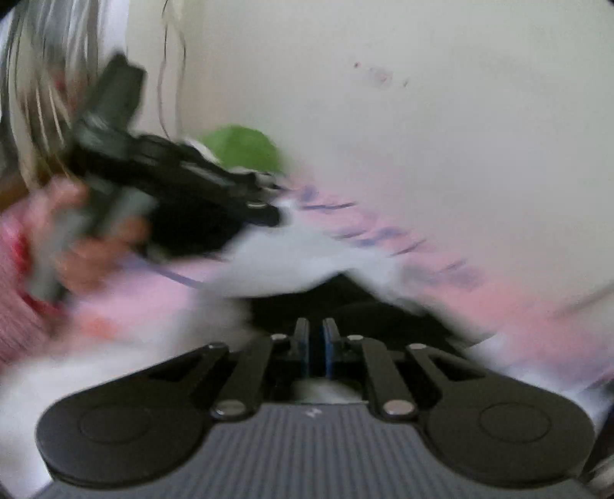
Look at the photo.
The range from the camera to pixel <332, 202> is 0.429 metres.
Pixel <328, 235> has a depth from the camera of 0.363 metres.
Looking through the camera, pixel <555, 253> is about 0.267 metres away.
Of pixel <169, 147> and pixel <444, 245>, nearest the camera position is pixel <169, 147>.
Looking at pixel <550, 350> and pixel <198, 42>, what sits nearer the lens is pixel <550, 350>.
